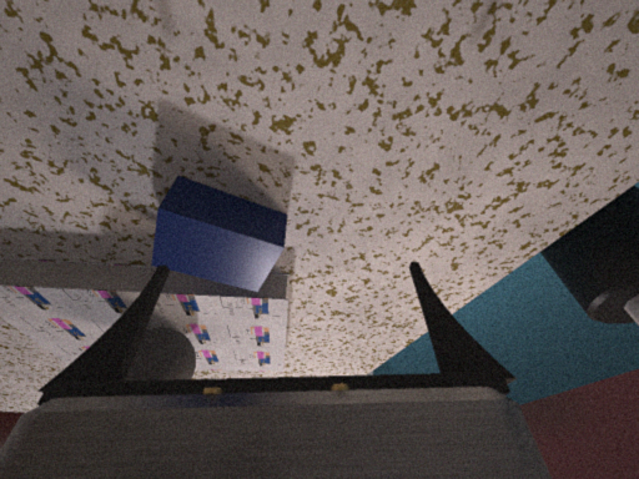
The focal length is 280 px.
Q: For alignment with the book, what lateral step should the arm take?
A: left by 8.4 cm
Q: How far is the ball from the end effector fingertips?
A: 13.8 cm
Q: In which lateral direction, left or right, does the point at x=507, y=205 sit relative to the gripper?
A: right
Q: How far apart are the jaw tips and the block?
A: 4.7 cm
Q: In a straight line, how far is the point at x=610, y=119 from the fingertips?
A: 16.8 cm
Q: do i go right to grab the point at x=4, y=302?
A: nope
